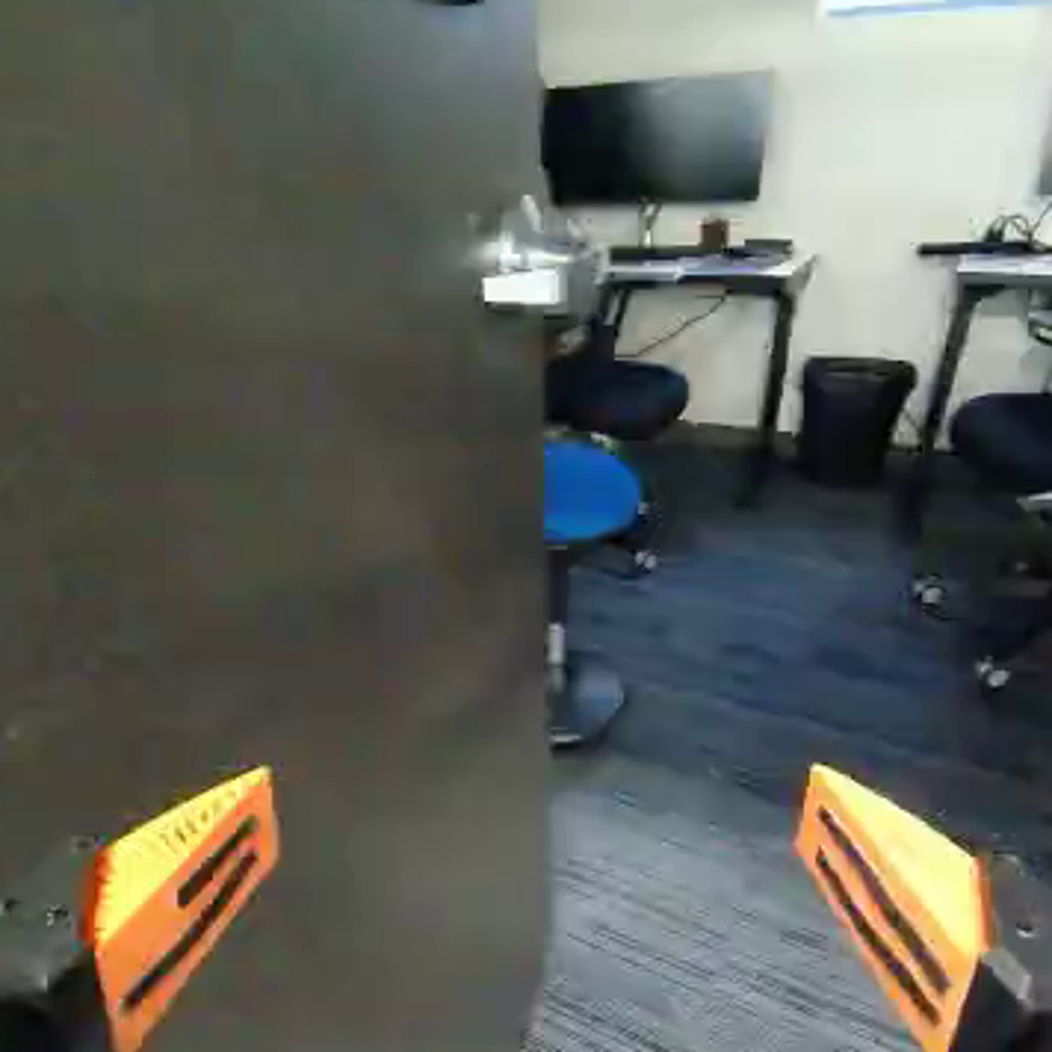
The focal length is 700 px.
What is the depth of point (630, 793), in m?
1.396
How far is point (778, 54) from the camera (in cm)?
227.2
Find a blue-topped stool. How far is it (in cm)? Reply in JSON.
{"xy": [592, 492], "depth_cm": 126.9}
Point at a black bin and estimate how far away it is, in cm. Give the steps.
Position in the image: (855, 391)
Edges: (856, 359), (856, 483)
Size in the image = 483 - 359 = 124 px
Actual size ≈ 43.9 cm
Depth = focal length * actual size / size in the image = 700 * 43.9 / 124 = 247.8 cm
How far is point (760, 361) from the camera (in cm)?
278.4
